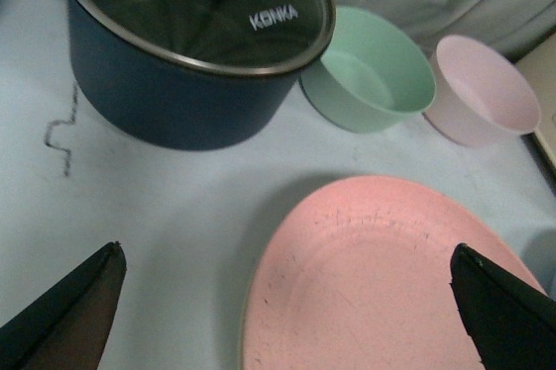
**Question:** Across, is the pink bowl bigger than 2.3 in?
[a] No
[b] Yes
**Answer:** b

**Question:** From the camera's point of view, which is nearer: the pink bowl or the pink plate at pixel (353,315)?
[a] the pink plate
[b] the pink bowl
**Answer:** a

